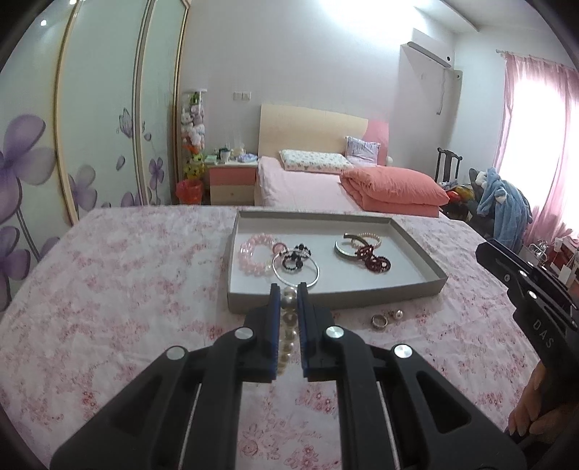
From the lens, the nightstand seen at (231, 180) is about 197.4cm away.
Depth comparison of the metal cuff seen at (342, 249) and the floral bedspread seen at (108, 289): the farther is the metal cuff.
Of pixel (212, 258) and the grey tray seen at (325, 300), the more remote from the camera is pixel (212, 258).
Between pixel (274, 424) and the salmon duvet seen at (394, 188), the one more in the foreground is pixel (274, 424).
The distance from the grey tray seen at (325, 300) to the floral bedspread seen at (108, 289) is 30.1cm.
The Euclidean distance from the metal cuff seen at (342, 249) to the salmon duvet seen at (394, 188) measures 108.9cm.
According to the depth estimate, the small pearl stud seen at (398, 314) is 25.6cm from the camera.
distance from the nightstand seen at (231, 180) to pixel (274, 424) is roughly 202.1cm
